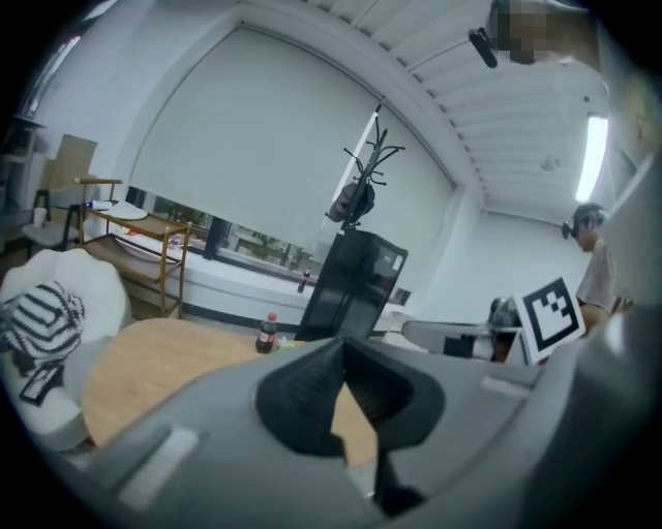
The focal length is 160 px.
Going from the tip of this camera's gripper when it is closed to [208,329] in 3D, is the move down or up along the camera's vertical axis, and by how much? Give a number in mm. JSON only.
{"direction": "down", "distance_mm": 193}

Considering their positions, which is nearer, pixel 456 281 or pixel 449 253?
pixel 449 253

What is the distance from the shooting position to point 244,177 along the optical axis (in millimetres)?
976

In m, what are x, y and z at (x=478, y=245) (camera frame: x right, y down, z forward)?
(2.672, -0.301, 2.333)

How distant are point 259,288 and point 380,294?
0.88 m

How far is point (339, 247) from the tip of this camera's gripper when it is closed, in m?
0.86

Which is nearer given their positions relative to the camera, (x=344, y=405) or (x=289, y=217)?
(x=344, y=405)

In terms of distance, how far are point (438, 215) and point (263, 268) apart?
2378 millimetres

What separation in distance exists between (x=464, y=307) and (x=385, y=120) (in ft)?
10.38

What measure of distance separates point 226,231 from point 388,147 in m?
1.37

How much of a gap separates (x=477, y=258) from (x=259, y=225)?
135.03 inches

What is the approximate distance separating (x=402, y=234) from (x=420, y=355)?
1.91m

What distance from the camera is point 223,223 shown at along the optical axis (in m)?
1.04

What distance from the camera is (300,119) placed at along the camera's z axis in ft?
3.25

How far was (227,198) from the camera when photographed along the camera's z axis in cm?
96.7

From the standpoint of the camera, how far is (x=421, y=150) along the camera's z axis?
1.57 meters

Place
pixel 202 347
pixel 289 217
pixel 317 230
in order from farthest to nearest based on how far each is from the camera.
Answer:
pixel 317 230, pixel 289 217, pixel 202 347

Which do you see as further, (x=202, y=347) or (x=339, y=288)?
(x=339, y=288)

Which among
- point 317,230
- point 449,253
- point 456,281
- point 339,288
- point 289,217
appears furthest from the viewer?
point 456,281

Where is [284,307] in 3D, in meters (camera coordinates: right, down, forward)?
(-0.416, 0.375, 1.205)

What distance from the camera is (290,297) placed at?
47.06 inches

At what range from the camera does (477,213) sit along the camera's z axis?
2.26 meters

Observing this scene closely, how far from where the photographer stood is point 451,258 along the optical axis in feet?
7.03

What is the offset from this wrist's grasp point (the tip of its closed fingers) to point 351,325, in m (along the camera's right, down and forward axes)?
(0.095, 0.394, 0.917)

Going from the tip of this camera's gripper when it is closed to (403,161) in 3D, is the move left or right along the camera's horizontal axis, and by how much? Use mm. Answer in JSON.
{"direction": "right", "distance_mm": 755}

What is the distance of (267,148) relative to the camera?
974 millimetres

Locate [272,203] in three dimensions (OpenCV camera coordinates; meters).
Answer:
(-0.495, -0.455, 1.123)
